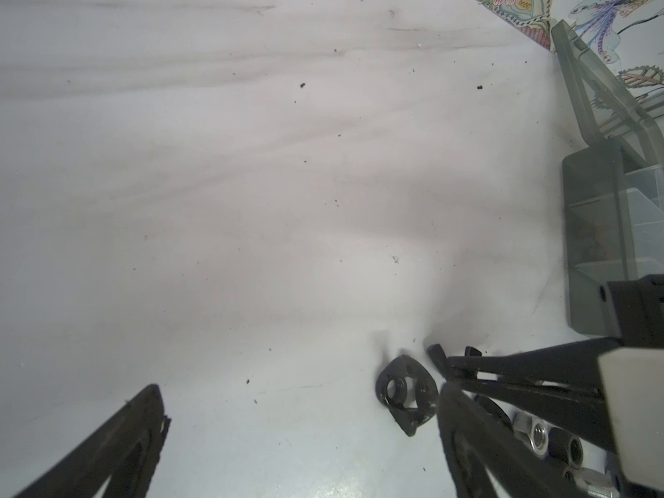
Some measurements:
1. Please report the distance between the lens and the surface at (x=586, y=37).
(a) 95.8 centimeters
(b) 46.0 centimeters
b
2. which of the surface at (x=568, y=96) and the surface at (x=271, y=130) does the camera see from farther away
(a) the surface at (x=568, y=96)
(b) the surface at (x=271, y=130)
a
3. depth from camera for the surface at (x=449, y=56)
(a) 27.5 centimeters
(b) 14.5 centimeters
a
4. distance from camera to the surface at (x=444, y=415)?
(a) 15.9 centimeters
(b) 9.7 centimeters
b
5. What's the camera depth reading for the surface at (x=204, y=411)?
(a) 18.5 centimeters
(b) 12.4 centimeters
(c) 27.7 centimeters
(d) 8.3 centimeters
b
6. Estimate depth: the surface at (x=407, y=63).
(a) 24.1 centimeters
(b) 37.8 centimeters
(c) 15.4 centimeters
a
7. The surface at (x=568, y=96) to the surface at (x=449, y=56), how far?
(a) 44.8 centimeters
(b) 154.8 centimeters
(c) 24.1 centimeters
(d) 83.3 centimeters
c
